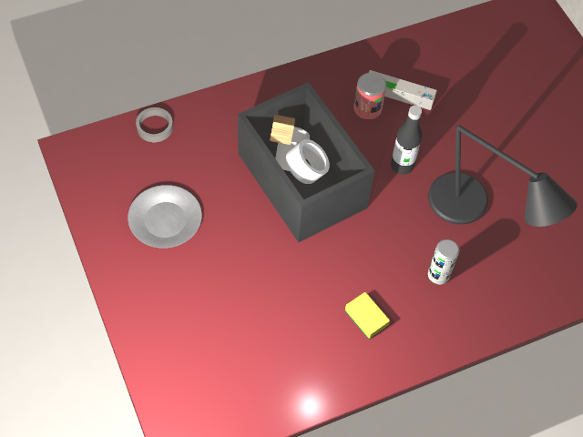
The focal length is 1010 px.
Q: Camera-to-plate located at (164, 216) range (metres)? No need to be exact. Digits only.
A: 2.5
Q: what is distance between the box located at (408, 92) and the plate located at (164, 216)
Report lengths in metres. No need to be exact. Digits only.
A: 0.7
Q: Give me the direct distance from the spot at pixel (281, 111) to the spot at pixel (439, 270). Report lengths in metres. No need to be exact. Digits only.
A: 0.6
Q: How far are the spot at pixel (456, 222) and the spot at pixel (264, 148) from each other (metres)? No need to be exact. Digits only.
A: 0.5
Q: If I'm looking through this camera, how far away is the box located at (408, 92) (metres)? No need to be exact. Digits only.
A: 2.6
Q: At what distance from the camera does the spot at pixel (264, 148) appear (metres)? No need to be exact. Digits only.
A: 2.4
